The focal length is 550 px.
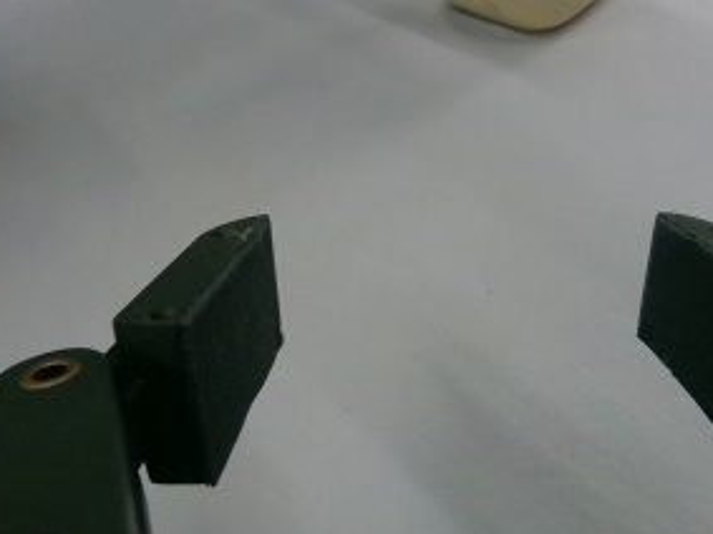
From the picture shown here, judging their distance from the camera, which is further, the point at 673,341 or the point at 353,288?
the point at 353,288

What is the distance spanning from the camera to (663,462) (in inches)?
5.40

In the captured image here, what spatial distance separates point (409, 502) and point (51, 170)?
0.746 feet

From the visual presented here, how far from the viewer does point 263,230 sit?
101mm

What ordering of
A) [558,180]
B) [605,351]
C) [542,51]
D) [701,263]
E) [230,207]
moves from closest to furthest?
[701,263] < [605,351] < [558,180] < [230,207] < [542,51]

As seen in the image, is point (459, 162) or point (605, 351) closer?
point (605, 351)

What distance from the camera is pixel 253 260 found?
0.309ft

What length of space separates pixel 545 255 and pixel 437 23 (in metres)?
0.17

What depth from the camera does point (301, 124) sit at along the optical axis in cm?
25.9

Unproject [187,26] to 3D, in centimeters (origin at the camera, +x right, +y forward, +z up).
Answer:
(-10.0, 33.8, 14.4)

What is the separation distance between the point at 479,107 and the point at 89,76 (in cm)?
21.9

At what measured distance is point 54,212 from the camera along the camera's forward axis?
9.94 inches

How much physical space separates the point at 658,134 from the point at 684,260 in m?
0.15

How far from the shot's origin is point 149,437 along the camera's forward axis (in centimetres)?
7.9

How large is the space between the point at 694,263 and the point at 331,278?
132 mm

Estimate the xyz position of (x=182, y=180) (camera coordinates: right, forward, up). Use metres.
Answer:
(-0.075, 0.250, 0.038)

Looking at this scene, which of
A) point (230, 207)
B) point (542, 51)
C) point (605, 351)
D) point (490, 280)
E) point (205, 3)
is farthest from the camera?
point (205, 3)

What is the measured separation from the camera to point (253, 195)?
0.771ft

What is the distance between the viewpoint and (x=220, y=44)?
1.042 ft

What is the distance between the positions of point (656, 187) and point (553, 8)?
112 millimetres

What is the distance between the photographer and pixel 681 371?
3.52 inches

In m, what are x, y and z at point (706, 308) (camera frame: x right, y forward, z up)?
(0.056, 0.082, -0.007)

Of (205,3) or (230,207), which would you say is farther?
(205,3)
